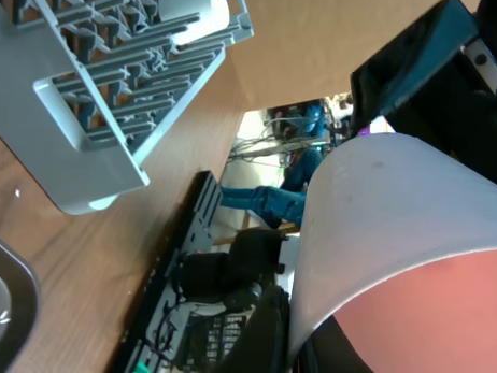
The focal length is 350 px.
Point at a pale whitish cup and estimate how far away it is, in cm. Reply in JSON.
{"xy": [181, 5], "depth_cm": 49.2}
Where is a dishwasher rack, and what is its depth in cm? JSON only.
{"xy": [71, 70], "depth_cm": 25.0}
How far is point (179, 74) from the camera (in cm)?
49.6
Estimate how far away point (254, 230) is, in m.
0.447
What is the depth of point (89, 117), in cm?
28.7
